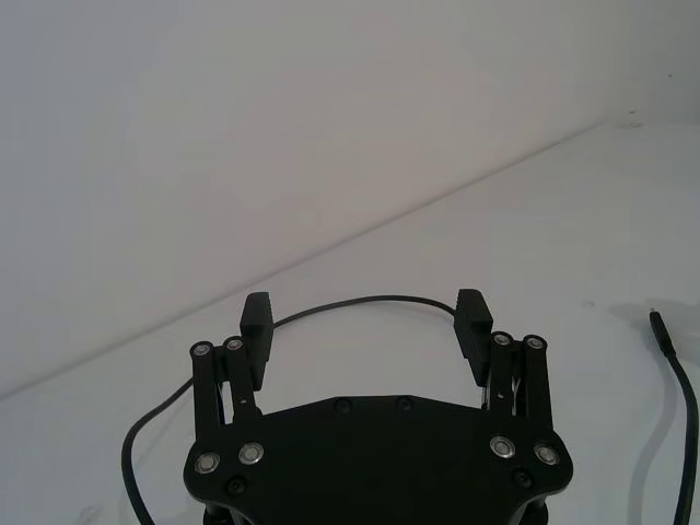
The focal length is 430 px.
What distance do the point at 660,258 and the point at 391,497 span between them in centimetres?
40.5

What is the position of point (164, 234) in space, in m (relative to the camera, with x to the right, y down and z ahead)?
(-0.177, -0.028, 0.411)

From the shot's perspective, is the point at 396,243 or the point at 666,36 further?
the point at 666,36

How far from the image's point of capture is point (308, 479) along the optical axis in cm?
9.4

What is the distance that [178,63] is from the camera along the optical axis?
36.7cm

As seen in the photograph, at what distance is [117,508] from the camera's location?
284 mm

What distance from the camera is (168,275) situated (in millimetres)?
428

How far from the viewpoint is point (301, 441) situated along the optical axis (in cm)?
10.3

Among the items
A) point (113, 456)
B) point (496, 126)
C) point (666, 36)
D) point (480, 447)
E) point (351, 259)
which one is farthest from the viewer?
point (666, 36)

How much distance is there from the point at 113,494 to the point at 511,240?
0.42 meters

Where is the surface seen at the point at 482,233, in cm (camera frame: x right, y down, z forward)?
(15.1, -3.5, 48.6)

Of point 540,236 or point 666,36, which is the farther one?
point 666,36

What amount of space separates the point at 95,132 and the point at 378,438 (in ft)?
1.19

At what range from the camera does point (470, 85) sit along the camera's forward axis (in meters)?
0.56

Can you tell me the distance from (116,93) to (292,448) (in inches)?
14.06

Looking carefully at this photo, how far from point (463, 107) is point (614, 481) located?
0.46 m

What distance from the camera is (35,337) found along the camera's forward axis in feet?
1.25

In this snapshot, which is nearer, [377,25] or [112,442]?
[112,442]

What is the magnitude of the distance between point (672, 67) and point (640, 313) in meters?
0.71

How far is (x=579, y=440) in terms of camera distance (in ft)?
0.83

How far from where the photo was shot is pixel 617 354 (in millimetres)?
299

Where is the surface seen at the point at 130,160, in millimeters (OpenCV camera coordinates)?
(-191, -91, 373)

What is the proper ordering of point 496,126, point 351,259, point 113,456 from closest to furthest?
point 113,456 → point 351,259 → point 496,126
